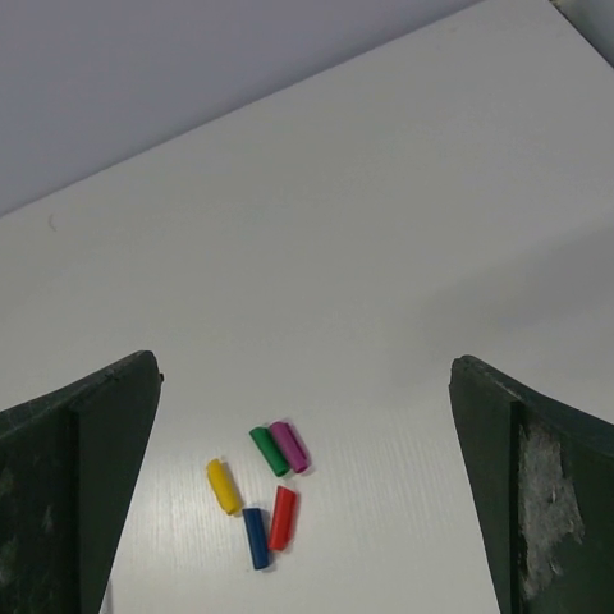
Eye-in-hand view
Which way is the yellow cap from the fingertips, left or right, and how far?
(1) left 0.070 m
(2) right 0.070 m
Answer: 1
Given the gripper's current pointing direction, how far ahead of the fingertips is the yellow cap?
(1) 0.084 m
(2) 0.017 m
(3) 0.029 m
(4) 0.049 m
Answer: 4
